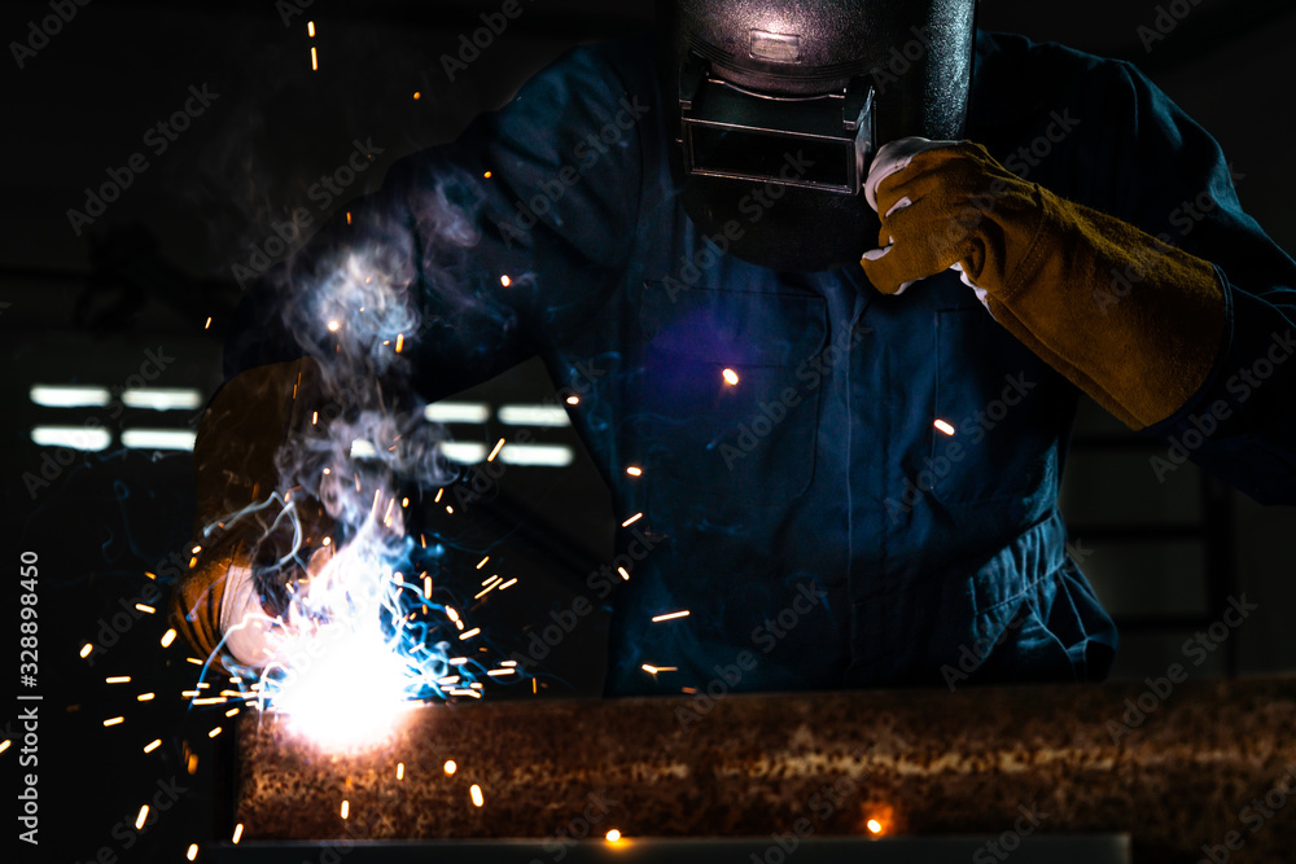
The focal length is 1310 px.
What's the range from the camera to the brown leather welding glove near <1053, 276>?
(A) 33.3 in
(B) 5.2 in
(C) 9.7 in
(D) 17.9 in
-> (A) 33.3 in
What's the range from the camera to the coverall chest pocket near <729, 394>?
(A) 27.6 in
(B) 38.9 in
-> (B) 38.9 in
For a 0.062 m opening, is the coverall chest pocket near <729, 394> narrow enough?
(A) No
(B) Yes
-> (A) No
